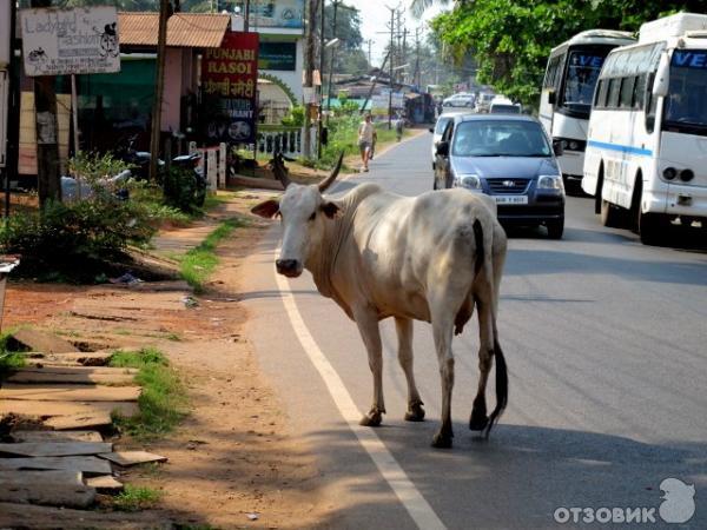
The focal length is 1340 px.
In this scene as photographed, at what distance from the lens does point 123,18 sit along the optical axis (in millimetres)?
30750

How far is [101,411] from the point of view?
26.8ft

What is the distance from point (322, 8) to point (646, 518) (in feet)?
170

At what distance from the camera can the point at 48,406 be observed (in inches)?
325

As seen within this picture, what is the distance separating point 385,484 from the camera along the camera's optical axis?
22.4 ft

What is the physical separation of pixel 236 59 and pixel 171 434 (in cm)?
2423

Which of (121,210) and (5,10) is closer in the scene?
(5,10)

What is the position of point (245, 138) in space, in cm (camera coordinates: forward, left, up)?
(3162, 255, 299)

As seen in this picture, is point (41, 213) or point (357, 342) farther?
point (41, 213)

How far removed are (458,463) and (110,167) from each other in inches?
363

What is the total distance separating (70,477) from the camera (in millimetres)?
6562

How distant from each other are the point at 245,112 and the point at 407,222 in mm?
23830

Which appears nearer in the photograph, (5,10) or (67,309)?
(5,10)

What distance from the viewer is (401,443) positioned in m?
7.75

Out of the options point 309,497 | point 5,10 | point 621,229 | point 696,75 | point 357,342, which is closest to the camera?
point 309,497

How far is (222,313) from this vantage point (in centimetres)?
1334

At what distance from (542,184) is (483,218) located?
1220 centimetres

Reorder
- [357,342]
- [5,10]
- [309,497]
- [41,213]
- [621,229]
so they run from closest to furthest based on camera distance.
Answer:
[309,497]
[5,10]
[357,342]
[41,213]
[621,229]

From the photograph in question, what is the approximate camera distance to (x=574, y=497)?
21.3 feet

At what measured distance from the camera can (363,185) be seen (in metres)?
8.97

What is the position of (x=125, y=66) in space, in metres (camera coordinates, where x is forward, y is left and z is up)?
(28.72, 4.89, 4.26)

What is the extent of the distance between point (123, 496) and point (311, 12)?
136 ft

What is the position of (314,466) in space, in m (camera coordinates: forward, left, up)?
(7.30, 0.22, -1.10)
